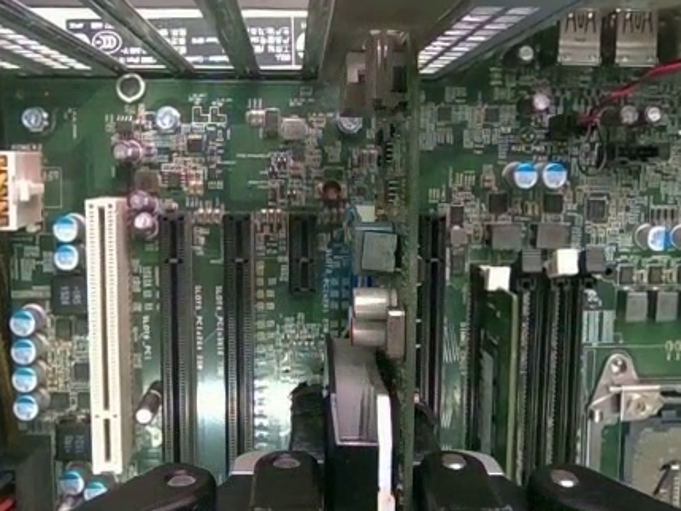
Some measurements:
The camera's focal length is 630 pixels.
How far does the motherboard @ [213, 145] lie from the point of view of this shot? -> ~0.198 m
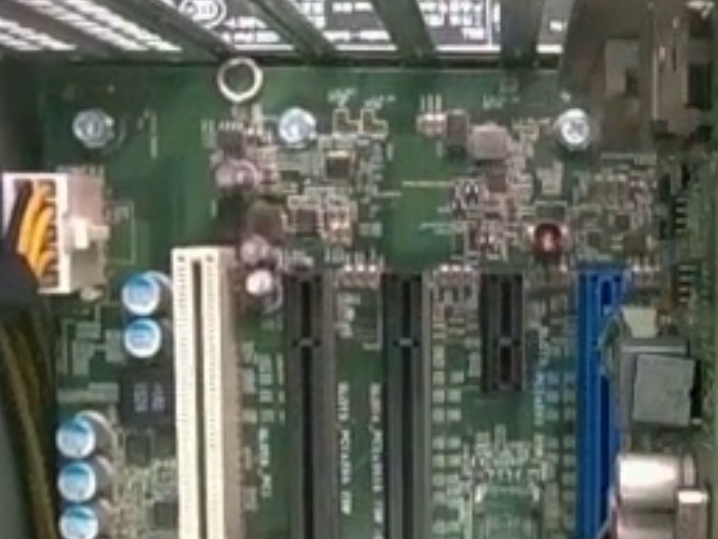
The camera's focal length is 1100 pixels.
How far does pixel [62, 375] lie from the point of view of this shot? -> ~0.246 m
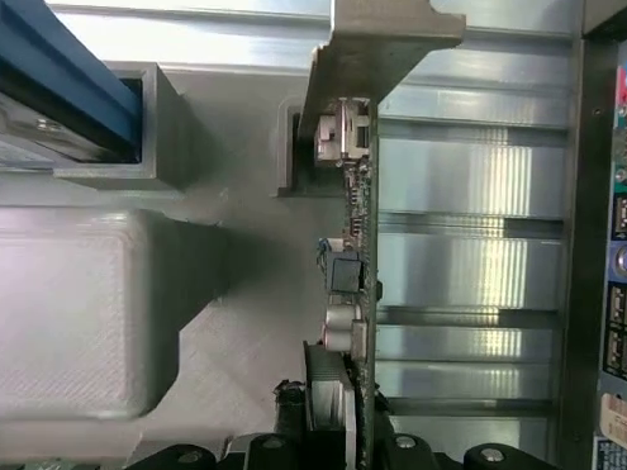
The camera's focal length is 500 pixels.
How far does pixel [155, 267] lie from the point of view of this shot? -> ~0.066 m
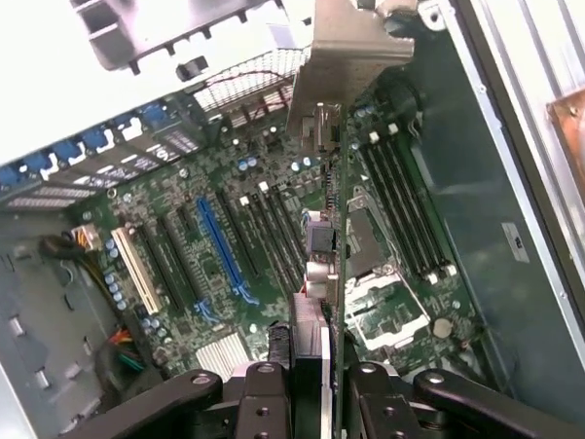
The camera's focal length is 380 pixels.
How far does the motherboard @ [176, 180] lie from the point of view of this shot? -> ~0.368 m
